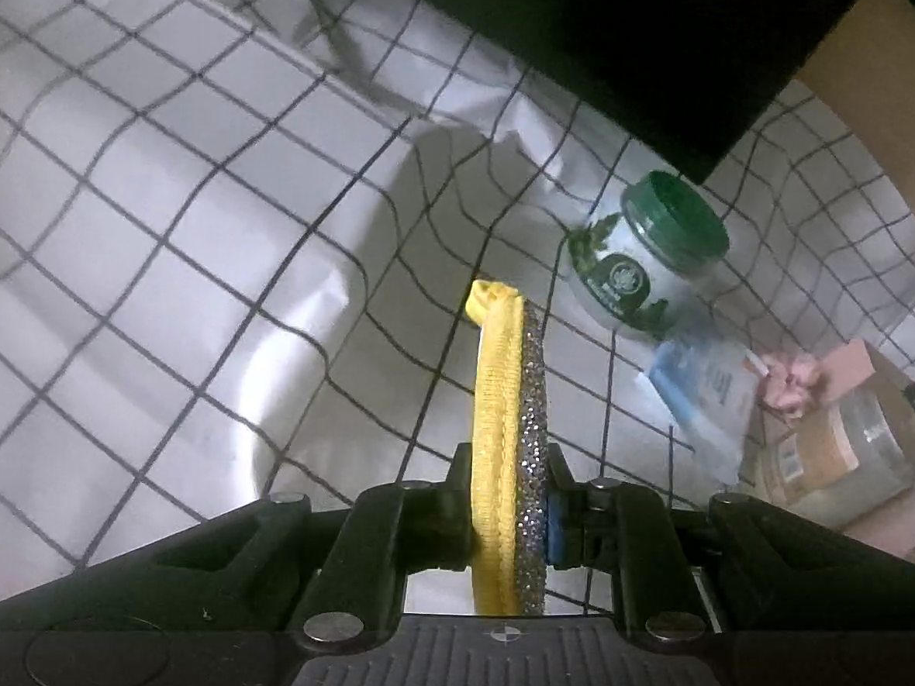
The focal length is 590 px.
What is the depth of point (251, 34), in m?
0.248
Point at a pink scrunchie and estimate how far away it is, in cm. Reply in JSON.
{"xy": [788, 388], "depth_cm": 39.2}
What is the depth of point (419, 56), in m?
0.375
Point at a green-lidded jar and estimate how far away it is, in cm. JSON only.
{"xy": [646, 249], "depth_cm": 31.0}
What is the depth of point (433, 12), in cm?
36.9
